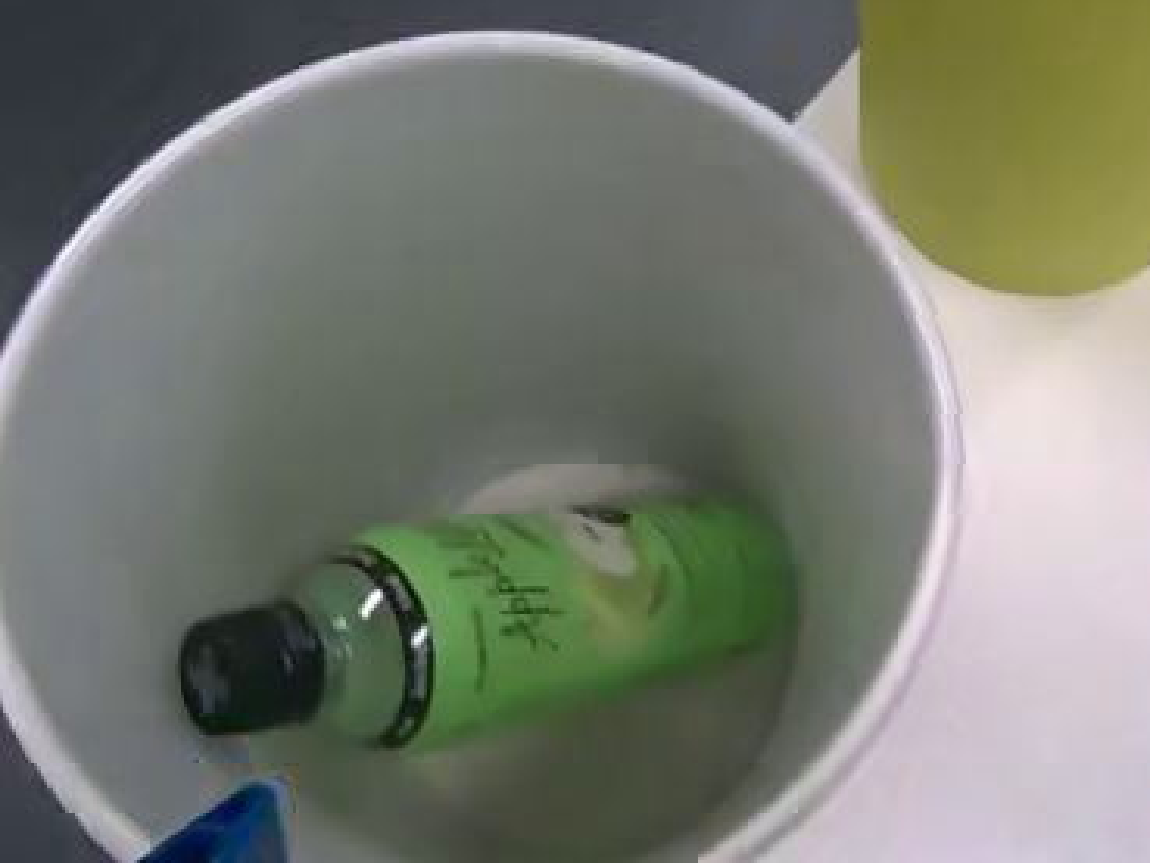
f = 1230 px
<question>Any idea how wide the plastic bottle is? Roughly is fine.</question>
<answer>~0.07 metres</answer>
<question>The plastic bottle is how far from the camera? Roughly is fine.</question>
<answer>~0.37 metres</answer>
